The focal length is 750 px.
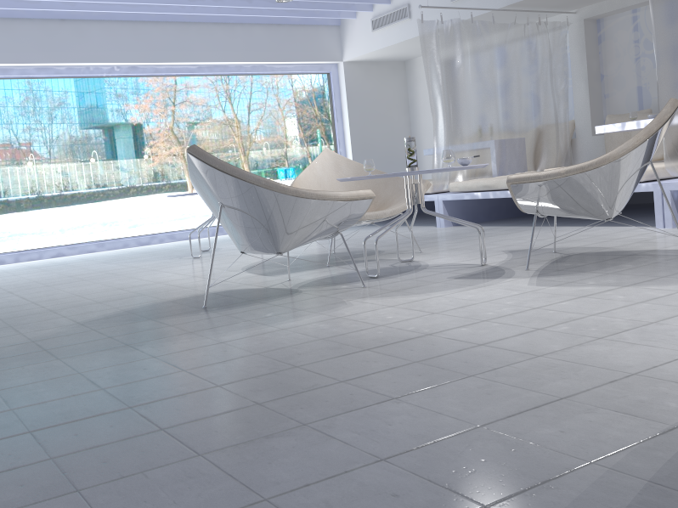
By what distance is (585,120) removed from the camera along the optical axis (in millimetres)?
7804

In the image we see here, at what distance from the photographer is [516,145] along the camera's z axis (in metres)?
7.35

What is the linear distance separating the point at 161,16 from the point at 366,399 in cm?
731

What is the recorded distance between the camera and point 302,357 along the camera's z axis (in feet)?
7.65

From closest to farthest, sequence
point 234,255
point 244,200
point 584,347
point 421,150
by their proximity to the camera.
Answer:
point 584,347 → point 244,200 → point 234,255 → point 421,150

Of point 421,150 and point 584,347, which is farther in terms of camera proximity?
point 421,150

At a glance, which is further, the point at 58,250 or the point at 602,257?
the point at 58,250

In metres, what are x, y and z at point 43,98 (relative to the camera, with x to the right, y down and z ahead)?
(-3.69, -1.94, 9.25)

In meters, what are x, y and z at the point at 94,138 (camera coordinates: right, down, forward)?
(-3.16, -1.49, 9.61)

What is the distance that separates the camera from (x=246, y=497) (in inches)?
52.1

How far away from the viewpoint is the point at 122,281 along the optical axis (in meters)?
4.94

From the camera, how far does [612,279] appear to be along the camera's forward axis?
10.5ft

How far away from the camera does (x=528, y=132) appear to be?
7.37 meters

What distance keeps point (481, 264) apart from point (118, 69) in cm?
559

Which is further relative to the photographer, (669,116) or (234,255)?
(234,255)

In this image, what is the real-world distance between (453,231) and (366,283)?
2.67 meters

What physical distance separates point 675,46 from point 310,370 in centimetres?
404

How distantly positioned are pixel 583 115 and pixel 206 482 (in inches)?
285

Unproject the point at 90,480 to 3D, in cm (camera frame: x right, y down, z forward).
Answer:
(-49, 44, 147)

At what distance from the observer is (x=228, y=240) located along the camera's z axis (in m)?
7.84

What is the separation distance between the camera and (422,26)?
21.9 feet

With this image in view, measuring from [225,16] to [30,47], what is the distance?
87.8 inches

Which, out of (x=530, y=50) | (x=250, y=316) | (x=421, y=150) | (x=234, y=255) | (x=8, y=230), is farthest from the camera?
(x=421, y=150)
